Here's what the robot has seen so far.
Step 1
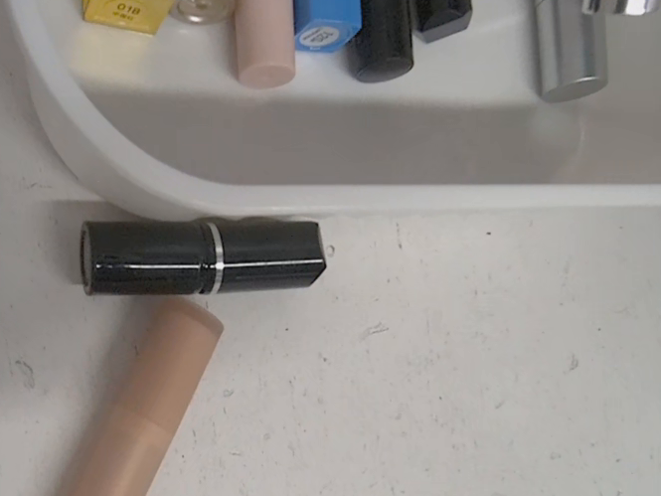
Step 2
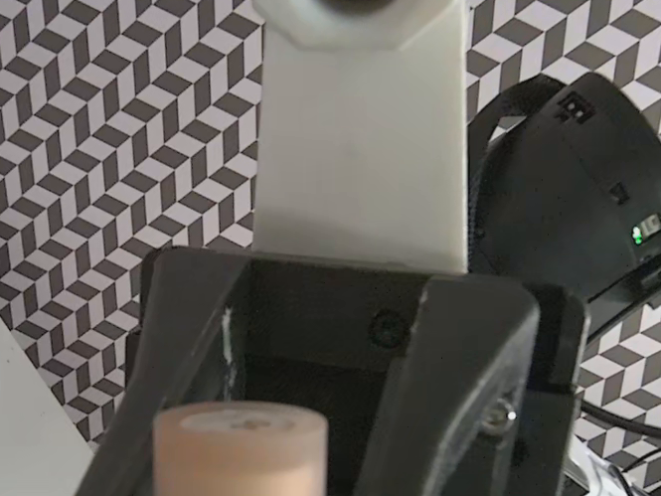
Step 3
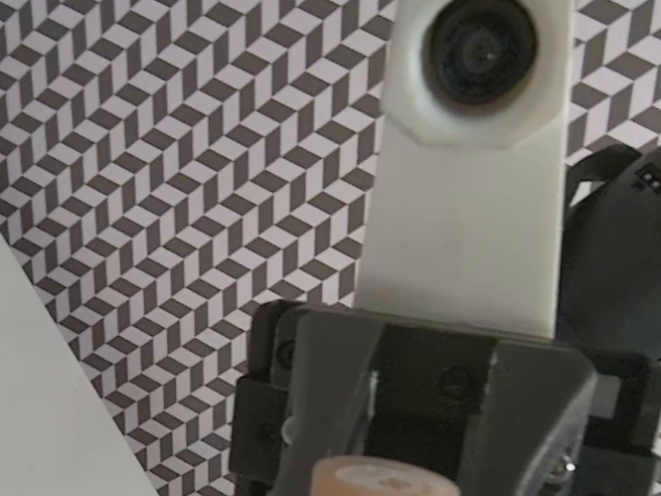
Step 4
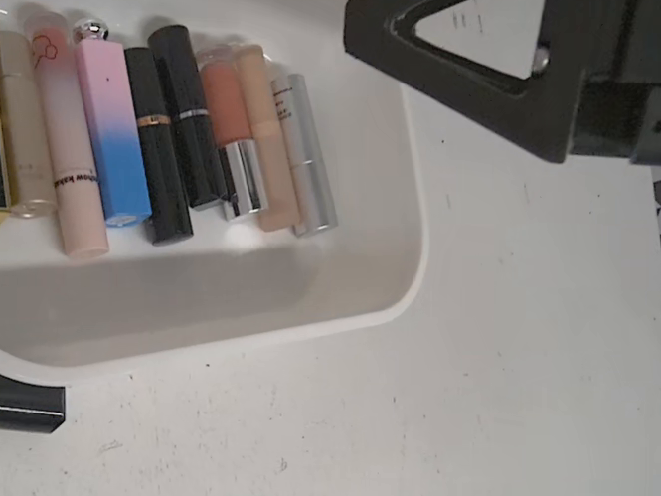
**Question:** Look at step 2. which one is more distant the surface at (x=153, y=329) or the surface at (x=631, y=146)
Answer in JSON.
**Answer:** {"estimate": "surface at (x=631, y=146)"}

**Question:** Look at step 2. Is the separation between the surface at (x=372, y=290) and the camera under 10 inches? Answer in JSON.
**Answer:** {"estimate": true}

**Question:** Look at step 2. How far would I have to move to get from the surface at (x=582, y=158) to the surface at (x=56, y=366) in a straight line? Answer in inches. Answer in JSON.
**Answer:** {"estimate_in": 25}

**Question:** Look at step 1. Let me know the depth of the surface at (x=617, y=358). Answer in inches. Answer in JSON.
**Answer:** {"estimate_in": 13}

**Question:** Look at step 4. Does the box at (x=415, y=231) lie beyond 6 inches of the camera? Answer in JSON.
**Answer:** {"estimate": true}

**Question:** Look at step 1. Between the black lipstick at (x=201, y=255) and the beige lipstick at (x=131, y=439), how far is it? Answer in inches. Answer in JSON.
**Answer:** {"estimate_in": 2}

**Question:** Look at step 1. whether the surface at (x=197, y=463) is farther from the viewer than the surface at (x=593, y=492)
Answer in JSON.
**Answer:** {"estimate": false}

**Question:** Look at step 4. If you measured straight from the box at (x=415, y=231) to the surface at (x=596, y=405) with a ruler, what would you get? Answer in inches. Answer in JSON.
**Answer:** {"estimate_in": 12}

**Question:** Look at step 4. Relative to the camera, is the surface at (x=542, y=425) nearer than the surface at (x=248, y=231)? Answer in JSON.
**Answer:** {"estimate": false}

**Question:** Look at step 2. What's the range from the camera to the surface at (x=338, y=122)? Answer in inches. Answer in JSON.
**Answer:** {"estimate_in": 6}

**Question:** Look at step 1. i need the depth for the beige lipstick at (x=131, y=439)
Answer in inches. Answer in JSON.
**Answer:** {"estimate_in": 8}

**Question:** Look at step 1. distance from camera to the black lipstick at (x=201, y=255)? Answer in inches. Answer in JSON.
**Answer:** {"estimate_in": 8}

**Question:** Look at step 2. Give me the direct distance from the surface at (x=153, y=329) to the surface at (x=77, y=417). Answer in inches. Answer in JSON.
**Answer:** {"estimate_in": 27}

